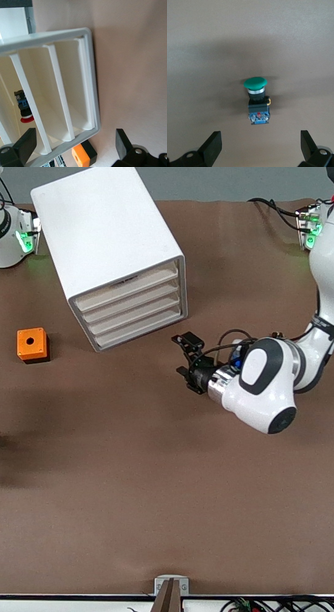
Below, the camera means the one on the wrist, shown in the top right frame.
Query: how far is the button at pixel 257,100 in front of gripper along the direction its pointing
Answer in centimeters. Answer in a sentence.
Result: In the pointing direction, the distance still to close between the jaws and the button at pixel 257,100 is 6.2 centimeters.
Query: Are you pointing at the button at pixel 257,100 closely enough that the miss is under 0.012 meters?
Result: no
